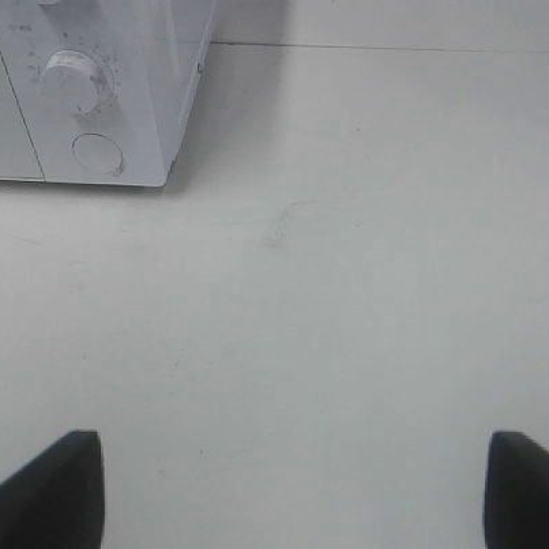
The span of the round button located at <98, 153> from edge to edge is 4 cm.
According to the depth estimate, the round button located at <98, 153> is 50 cm from the camera.
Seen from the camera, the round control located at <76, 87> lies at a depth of 44 cm.
